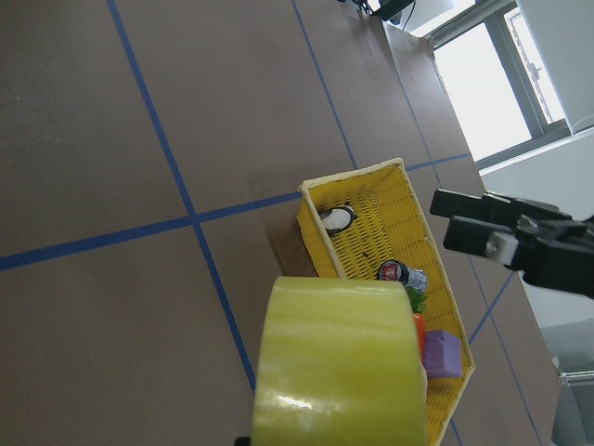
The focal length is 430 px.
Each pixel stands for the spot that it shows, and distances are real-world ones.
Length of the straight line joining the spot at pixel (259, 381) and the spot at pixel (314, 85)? About 68.6 cm.
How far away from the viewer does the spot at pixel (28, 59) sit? About 37.6 cm.
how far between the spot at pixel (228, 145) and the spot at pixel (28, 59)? About 22.7 cm.
